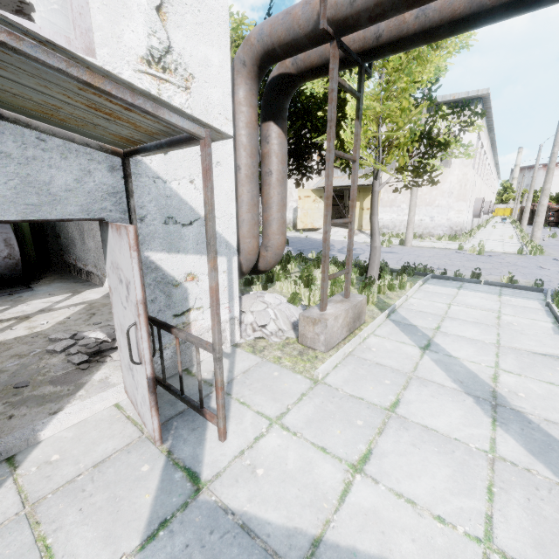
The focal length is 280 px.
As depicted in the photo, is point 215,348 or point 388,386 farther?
point 388,386

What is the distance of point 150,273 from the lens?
3662mm

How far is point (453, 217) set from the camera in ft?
71.2

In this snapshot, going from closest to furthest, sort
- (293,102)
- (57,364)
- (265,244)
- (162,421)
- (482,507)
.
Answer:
1. (482,507)
2. (162,421)
3. (57,364)
4. (265,244)
5. (293,102)

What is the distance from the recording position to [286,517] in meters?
2.25

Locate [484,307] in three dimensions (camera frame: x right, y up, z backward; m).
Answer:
(5.10, -0.68, -6.96)

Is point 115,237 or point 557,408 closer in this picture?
point 115,237

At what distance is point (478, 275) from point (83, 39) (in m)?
11.2

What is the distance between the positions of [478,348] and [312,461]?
394cm

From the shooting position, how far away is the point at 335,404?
139 inches

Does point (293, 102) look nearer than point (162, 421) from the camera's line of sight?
No

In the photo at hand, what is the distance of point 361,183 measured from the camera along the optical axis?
24031 millimetres

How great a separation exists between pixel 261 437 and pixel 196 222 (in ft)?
9.65

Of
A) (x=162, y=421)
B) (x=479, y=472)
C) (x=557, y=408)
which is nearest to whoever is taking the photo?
(x=479, y=472)

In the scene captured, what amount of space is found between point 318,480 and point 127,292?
2.49m

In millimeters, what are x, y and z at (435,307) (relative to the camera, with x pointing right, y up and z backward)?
(3907, -711, -7004)

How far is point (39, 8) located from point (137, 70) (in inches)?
266

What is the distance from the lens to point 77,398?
3490 mm

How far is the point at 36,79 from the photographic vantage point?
1777 mm

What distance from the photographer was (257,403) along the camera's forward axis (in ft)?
11.7

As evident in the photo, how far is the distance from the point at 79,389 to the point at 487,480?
15.4ft

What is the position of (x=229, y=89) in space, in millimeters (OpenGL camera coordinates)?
(-752, 2844, -4184)

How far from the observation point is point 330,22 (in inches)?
152
